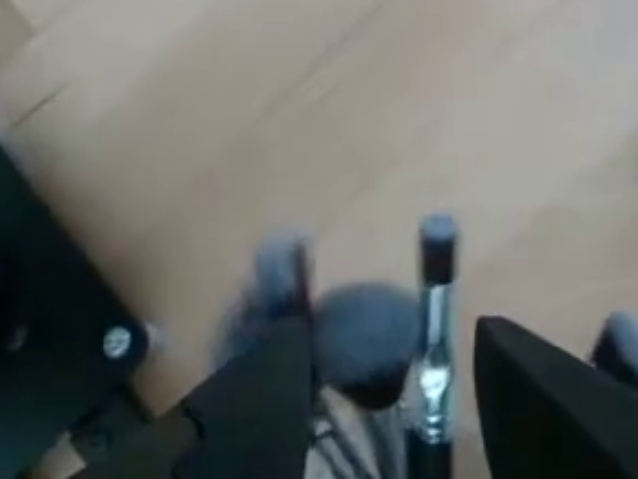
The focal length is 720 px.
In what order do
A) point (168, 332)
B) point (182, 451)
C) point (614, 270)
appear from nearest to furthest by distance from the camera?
1. point (182, 451)
2. point (614, 270)
3. point (168, 332)

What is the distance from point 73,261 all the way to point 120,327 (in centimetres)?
3.0

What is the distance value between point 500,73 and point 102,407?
17.7 cm

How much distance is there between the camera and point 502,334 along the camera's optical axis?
96 millimetres

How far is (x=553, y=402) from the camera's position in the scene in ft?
0.25

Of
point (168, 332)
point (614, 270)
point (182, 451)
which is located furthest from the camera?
point (168, 332)

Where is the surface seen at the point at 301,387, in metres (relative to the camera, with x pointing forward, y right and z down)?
(0.090, -0.002, 0.018)

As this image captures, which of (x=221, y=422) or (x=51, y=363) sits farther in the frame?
(x=51, y=363)

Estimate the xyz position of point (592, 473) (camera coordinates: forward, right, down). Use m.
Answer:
(0.069, 0.026, 0.022)

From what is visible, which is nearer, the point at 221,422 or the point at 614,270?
the point at 221,422

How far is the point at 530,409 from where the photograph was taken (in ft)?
0.27

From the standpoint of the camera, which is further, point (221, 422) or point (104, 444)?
point (104, 444)

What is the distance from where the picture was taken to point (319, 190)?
25.3 cm

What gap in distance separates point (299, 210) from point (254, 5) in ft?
0.26

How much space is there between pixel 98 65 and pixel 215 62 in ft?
0.16

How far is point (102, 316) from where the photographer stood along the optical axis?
242 mm

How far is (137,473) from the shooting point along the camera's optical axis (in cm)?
6.0

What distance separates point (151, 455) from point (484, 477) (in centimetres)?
19.0

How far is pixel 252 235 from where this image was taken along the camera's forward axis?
255 mm

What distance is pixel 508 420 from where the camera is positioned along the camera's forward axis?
0.09 m

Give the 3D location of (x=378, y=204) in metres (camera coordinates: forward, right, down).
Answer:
(0.249, 0.020, -0.012)

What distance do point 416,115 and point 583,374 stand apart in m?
0.18

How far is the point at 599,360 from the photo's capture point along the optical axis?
0.756 ft
